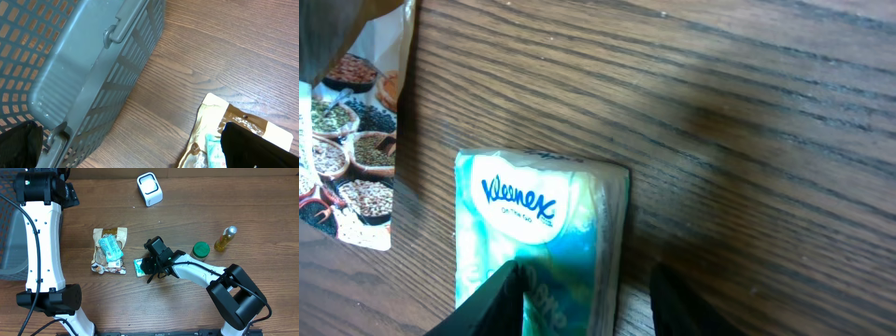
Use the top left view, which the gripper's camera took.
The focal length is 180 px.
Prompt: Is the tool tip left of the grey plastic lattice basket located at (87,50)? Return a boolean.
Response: false

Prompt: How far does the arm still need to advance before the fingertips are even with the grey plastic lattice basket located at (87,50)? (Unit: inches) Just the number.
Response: 13.9

